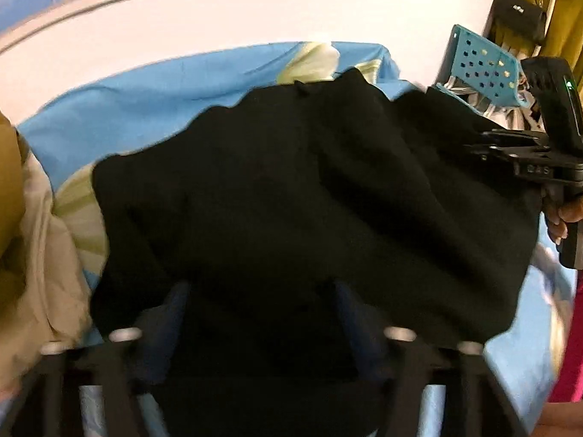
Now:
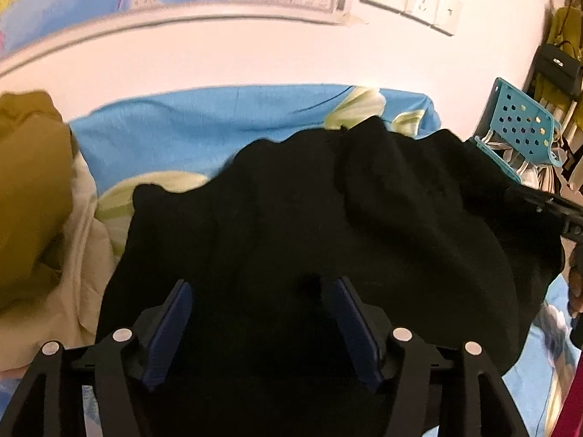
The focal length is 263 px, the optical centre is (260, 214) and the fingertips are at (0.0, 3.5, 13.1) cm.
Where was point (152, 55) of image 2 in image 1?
[91, 40]
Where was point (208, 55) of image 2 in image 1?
[148, 30]
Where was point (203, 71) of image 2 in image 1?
[145, 47]
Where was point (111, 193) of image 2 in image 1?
[67, 187]
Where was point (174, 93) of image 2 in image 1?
[118, 75]
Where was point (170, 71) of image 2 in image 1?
[112, 54]
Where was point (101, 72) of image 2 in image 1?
[43, 68]
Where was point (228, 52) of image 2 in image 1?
[169, 24]
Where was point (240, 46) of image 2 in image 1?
[180, 17]
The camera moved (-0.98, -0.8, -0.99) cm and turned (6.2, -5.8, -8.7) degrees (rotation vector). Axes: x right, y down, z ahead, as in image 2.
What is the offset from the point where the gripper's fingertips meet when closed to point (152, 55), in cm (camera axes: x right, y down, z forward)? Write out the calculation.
Match in image 1: (91, 40)
Lens distortion: too large to triangulate
Depth by eye ≈ 22.9 cm
Right of the camera ≈ -11.7 cm
Down from the camera ≈ -17.2 cm
From the fingertips = (right, down, depth) - fingertips = (-11.7, -17.2, 22.9) - (0.0, 3.5, 13.1) = (-11.7, -20.7, 9.8) cm
If I closed now, would that point be between the fingertips? no
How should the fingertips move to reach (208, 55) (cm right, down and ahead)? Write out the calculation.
Match in image 1: (148, 30)
Lens distortion: too large to triangulate
Depth by eye ≈ 25.4 cm
Right of the camera ≈ -5.9 cm
Down from the camera ≈ -18.0 cm
From the fingertips = (right, down, depth) - fingertips = (-5.9, -18.0, 25.4) - (0.0, 3.5, 13.1) = (-5.9, -21.5, 12.3) cm
If I closed now, would that point be between the fingertips? no
